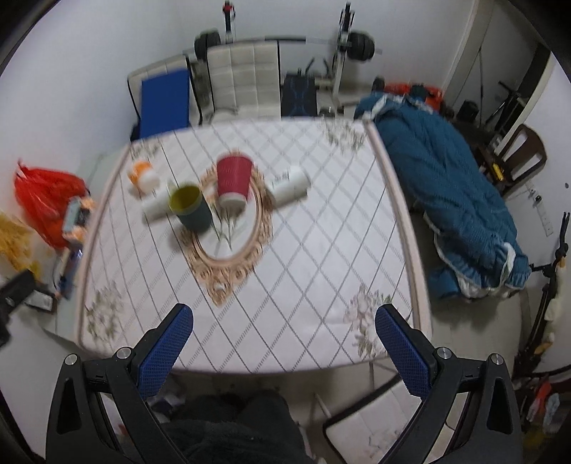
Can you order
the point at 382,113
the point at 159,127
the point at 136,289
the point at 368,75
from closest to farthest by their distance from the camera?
the point at 136,289 → the point at 159,127 → the point at 382,113 → the point at 368,75

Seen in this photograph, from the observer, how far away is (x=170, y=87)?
2.848ft

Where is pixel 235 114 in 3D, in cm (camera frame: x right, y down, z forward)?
(-28.2, -75.5, 112.9)

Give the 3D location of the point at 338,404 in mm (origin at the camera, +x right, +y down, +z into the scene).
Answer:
(293, 848, 901)

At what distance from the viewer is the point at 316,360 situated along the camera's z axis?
1.249 feet

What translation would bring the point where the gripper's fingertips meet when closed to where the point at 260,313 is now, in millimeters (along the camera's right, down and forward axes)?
(-46, 103, 288)

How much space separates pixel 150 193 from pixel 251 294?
0.396 m

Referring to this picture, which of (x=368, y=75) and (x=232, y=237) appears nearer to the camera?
(x=232, y=237)

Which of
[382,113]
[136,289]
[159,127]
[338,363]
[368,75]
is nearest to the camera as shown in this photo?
[338,363]

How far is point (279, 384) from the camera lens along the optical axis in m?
0.940

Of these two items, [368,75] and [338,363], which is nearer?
[338,363]

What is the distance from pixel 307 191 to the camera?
0.531 m

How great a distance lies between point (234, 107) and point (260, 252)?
44.16 inches

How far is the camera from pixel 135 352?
0.213ft

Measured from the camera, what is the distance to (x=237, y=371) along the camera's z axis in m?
0.370

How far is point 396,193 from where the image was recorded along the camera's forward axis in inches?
20.98

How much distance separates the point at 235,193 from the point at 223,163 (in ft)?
0.280

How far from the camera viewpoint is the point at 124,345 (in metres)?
0.371

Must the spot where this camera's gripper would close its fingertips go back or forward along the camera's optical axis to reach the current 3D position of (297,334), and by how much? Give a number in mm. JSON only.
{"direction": "forward", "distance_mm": 272}

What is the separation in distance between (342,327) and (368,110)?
1627mm

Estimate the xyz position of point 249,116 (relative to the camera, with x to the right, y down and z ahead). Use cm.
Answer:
(-19.1, -72.9, 112.0)

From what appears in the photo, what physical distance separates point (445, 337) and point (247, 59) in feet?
6.716

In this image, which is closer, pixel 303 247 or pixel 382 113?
pixel 303 247

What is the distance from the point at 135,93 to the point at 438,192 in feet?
6.125

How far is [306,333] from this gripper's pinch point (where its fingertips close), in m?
0.311

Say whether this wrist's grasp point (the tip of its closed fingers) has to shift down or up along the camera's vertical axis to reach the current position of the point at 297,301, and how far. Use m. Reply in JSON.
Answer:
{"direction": "down", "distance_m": 0.080}

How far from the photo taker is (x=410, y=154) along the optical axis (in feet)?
3.721
